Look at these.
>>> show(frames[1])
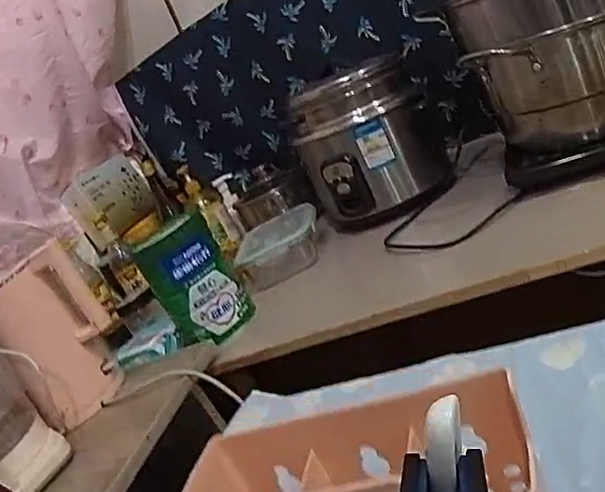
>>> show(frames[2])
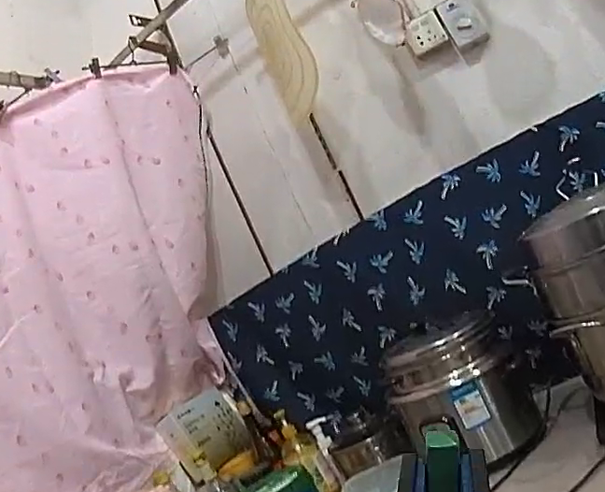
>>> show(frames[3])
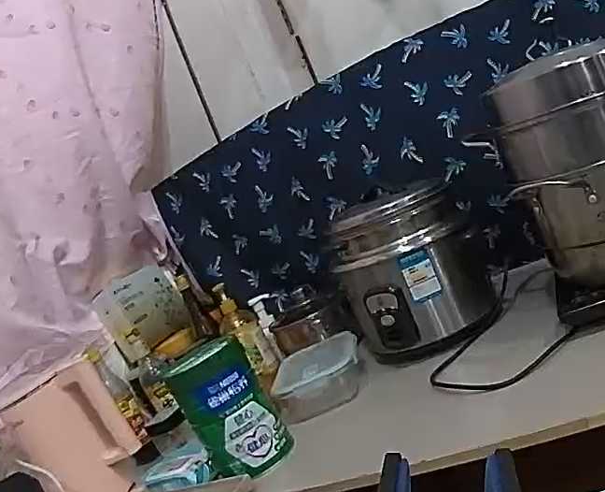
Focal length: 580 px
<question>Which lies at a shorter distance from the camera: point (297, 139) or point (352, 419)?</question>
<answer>point (352, 419)</answer>
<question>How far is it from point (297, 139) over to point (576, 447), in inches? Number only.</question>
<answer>33.3</answer>
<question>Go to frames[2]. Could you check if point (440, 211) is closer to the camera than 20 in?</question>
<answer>no</answer>
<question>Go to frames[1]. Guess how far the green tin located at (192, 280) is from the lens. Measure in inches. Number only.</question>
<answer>33.1</answer>
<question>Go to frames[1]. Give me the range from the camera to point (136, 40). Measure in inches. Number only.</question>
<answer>55.8</answer>
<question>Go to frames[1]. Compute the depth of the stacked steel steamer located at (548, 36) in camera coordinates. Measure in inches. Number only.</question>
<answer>26.8</answer>
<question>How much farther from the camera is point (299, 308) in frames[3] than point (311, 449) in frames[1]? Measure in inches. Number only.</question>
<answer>34.2</answer>
